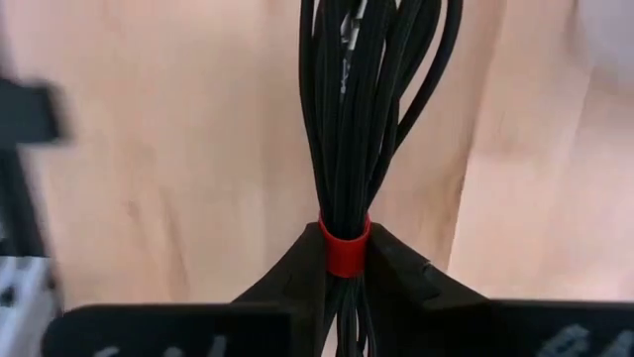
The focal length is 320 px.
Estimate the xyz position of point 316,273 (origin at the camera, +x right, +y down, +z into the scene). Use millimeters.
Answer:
(0, 20, 70)

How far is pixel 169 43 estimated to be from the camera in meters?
0.129

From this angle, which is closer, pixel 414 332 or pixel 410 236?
pixel 414 332

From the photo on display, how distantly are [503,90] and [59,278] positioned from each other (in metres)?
0.230

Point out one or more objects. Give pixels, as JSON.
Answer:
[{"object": "red tie", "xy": [346, 257]}]

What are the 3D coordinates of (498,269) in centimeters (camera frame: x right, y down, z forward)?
(9.5, 4.5, 16.3)

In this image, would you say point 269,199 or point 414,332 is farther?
point 269,199

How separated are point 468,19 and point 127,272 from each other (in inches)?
7.68

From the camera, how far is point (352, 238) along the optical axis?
91 millimetres

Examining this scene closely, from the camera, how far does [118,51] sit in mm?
129

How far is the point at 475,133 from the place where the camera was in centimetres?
14.4

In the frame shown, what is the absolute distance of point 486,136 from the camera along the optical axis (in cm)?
14.4

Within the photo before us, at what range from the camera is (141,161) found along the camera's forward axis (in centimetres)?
14.3

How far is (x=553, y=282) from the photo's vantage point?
166 mm

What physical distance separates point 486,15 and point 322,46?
0.086 metres

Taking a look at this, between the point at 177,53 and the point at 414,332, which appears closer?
the point at 414,332

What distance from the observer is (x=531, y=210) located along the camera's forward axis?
0.154 metres

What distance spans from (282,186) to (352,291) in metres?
0.067
